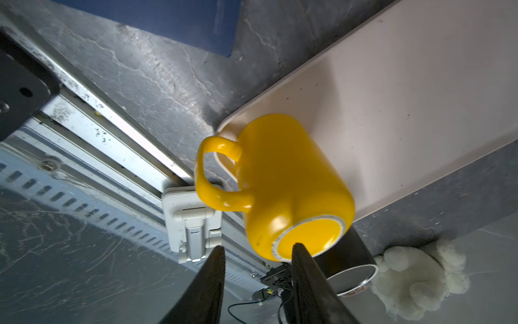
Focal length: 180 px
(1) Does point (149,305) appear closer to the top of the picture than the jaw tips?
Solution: no
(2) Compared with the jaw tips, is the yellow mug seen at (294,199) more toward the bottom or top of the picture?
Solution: top
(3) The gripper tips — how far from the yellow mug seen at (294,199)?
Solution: roughly 36mm
